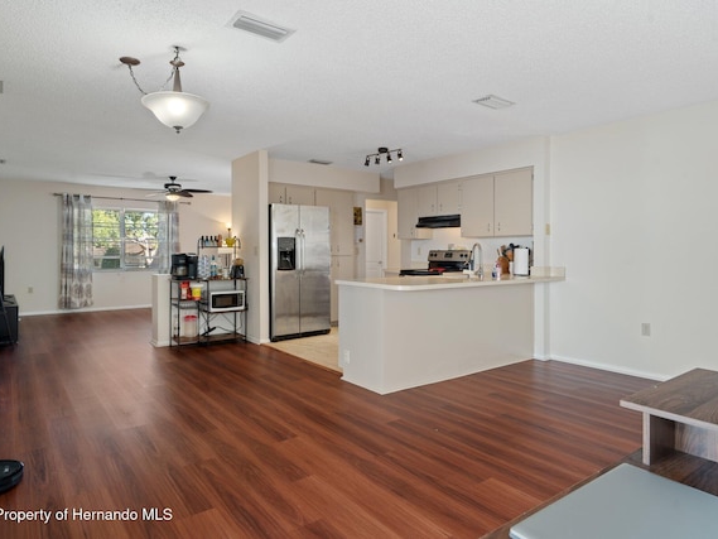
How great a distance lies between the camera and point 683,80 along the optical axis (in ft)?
11.8

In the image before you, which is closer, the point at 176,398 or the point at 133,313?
the point at 176,398

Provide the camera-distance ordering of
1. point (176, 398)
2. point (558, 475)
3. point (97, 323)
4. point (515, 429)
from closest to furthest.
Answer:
1. point (558, 475)
2. point (515, 429)
3. point (176, 398)
4. point (97, 323)

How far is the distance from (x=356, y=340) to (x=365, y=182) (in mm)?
4075

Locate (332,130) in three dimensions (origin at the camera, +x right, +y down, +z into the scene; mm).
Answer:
(-299, -1552, 5056)

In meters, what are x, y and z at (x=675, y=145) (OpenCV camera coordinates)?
(2.98, -1.16, 4.34)

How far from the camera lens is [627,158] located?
468 cm

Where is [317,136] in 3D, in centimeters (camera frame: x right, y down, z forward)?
(-49, -157, 534)

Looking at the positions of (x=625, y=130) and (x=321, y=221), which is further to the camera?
(x=321, y=221)

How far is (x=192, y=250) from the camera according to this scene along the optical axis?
10.7 metres

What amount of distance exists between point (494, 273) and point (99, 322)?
6869 mm

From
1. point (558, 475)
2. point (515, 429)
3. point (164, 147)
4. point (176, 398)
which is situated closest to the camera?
point (558, 475)

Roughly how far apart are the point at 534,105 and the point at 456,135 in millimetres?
1189

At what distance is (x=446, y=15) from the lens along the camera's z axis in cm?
261

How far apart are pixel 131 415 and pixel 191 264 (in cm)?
298

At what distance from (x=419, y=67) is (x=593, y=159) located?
8.66 feet

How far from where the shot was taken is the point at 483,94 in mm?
3919

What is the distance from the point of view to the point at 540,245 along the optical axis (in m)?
5.36

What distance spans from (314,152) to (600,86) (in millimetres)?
3533

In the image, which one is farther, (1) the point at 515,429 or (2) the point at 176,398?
(2) the point at 176,398

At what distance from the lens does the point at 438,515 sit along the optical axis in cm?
213

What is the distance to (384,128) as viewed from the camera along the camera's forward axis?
16.4 feet

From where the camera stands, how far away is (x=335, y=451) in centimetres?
281
